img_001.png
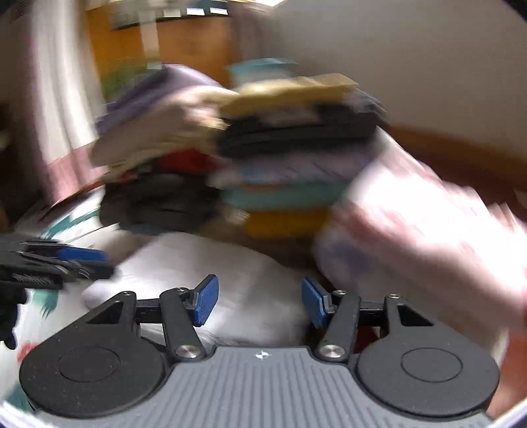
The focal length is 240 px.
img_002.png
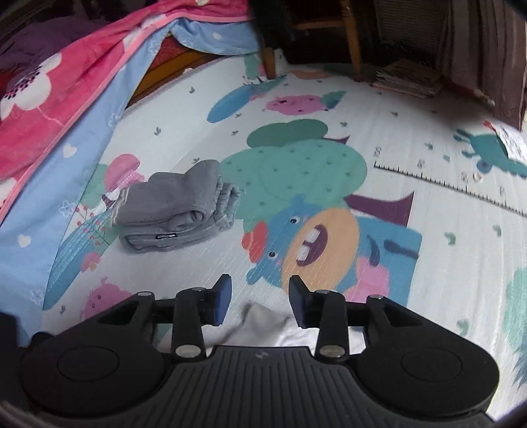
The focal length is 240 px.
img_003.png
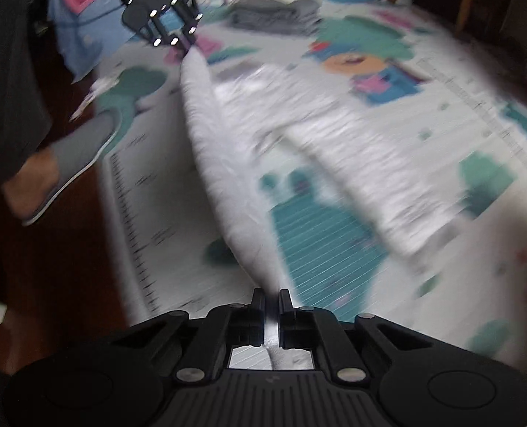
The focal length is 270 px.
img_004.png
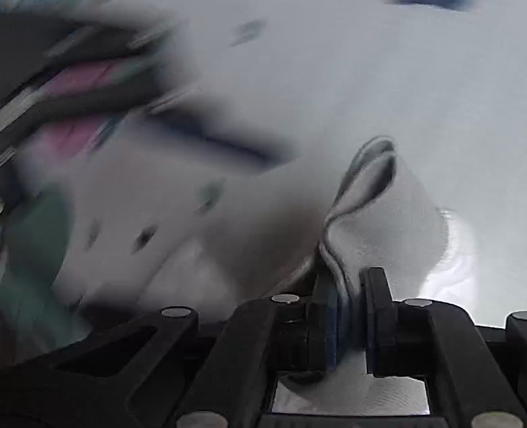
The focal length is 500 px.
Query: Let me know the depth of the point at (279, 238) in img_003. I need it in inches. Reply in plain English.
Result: It's roughly 13 inches from the lens.
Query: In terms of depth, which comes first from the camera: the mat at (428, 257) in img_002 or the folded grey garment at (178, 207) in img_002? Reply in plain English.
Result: The closer one is the mat.
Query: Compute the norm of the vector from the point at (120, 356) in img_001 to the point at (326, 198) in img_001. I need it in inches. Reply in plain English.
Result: Roughly 8 inches in a straight line.
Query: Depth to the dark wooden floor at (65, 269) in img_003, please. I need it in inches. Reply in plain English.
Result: The camera is 12 inches from the dark wooden floor at (65, 269) in img_003.
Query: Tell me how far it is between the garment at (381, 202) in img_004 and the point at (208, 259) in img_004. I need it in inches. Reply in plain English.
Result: Around 9 inches, point to point.
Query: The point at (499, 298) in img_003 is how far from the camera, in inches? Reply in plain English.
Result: It's roughly 10 inches from the lens.
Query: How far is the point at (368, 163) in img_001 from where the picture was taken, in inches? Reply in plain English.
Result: I'd say 8 inches.
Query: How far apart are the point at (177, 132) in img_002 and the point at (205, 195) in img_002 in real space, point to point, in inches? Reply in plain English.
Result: Somewhere around 16 inches.
